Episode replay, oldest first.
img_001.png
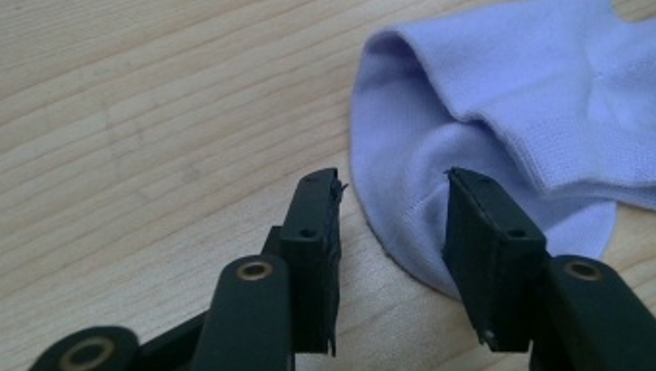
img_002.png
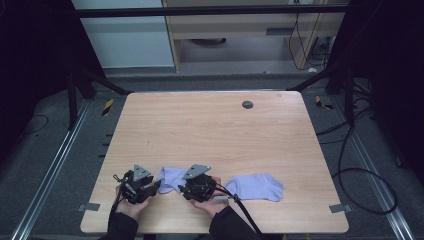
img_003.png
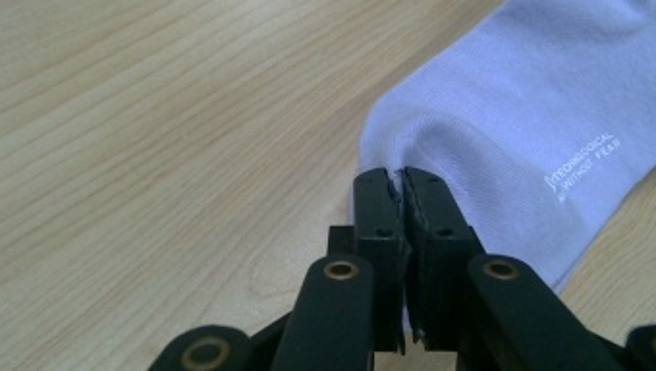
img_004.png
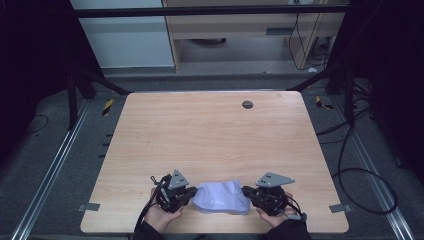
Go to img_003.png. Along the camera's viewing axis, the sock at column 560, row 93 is 142 mm out.
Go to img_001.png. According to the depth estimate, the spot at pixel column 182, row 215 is 127 mm from the camera.
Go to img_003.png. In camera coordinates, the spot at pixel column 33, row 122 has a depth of 170 mm.
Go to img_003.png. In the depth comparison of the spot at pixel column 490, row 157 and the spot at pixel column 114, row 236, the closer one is the spot at pixel column 490, row 157.
